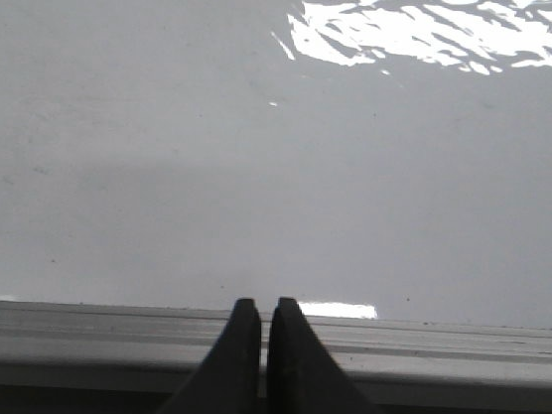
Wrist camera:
Looking through the camera, the spot at pixel (265, 383) is about 0.106 meters away.
In the real scene, the spot at pixel (148, 209) and the spot at pixel (161, 193) are separated by 0.008 meters, point to point.
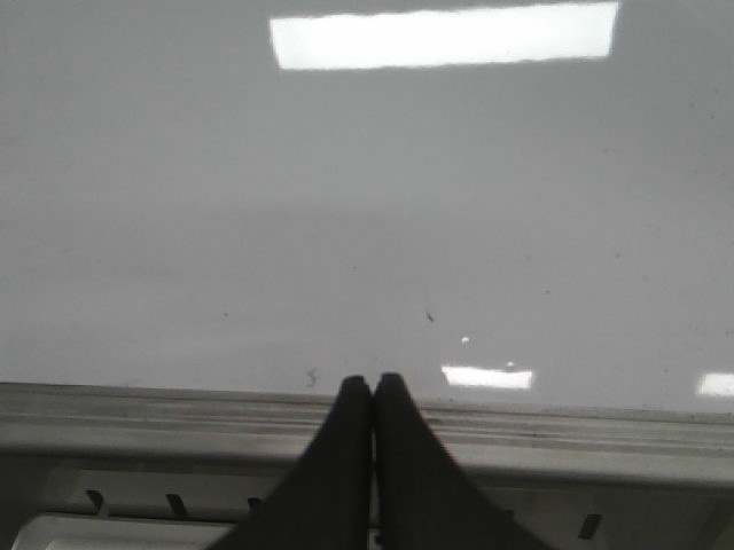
Looking through the camera, the spot at pixel (53, 122) is about 0.189 meters away.
In the real scene, the spot at pixel (544, 242) and the spot at pixel (413, 234) are separated by 0.041 meters, point to point.
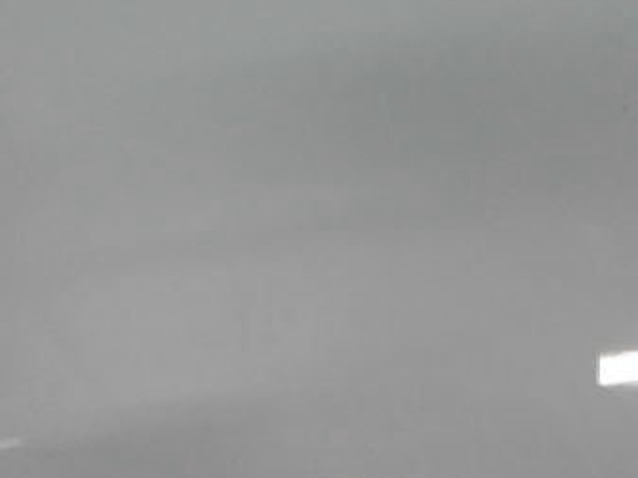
Looking through the camera, the spot at pixel (233, 141) is about 0.202 meters away.
In the real scene, the spot at pixel (576, 147) and the spot at pixel (126, 130) are separated by 0.095 meters, point to point.
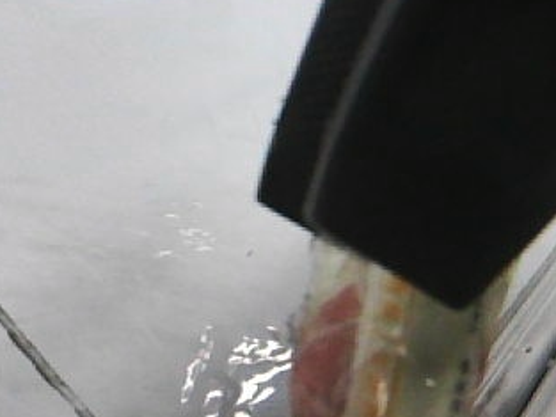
Looking through the camera, the spot at pixel (338, 378) is about 0.101 meters away.
In the real scene, the spot at pixel (208, 59) and the spot at pixel (79, 284) are separated by 0.089 meters, point to point.
